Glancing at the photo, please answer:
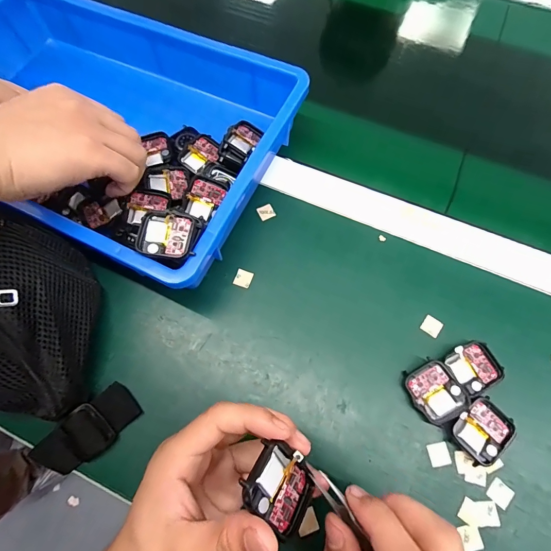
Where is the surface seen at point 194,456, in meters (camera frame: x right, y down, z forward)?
(-0.047, 0.105, 0.201)

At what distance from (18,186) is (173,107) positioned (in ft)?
0.813

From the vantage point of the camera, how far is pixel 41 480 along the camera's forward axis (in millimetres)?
800

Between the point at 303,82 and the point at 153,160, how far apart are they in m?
0.169

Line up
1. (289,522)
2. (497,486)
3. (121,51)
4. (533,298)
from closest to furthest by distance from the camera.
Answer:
(289,522)
(497,486)
(533,298)
(121,51)

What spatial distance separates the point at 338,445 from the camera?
27.4 cm

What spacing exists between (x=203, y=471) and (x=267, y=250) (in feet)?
0.642

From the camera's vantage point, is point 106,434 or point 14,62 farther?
point 14,62

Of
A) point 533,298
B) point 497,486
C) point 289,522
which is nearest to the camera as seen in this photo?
point 289,522

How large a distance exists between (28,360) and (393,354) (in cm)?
28.7

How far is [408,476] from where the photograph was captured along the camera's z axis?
10.36 inches

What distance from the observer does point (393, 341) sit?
0.994ft

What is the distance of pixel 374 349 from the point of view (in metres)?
0.301

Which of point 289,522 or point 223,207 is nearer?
point 289,522

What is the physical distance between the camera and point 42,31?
425mm

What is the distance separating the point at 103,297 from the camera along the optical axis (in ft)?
1.033

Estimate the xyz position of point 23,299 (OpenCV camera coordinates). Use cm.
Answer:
(-18.2, 1.7, 25.1)

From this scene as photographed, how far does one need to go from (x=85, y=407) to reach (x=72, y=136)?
200mm

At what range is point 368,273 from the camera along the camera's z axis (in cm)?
32.5

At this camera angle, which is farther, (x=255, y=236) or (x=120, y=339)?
(x=255, y=236)

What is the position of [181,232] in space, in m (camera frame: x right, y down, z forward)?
(-0.073, -0.034, 0.267)

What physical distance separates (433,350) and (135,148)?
308 millimetres

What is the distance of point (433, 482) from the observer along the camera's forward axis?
26.2 cm
